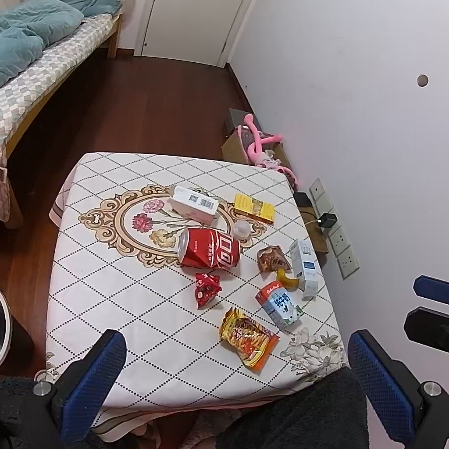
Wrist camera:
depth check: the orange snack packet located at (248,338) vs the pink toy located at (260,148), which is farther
The pink toy
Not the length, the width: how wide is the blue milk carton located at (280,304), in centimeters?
~5.4 centimeters
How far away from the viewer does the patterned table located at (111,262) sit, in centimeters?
~45.1 centimeters
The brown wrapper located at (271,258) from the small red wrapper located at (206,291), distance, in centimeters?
~15.7 centimeters
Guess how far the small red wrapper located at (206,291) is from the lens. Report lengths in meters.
~0.459 meters
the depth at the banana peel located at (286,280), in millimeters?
~530 millimeters
